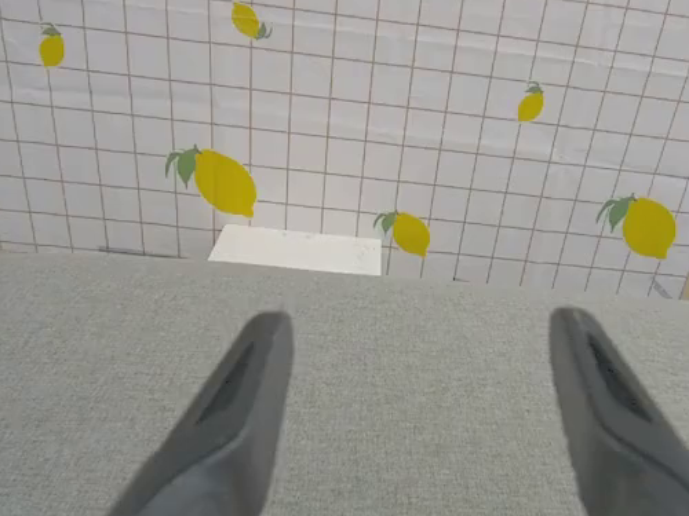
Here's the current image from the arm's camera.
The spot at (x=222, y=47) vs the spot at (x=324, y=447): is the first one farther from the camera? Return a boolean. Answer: true
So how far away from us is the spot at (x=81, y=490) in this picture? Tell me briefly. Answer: Around 25.6 cm.
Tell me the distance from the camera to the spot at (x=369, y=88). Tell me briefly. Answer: Estimated at 84.5 cm.
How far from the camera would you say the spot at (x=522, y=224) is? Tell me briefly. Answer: Roughly 92.2 cm.
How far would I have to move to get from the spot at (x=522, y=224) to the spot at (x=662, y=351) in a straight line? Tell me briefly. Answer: ~57.4 cm
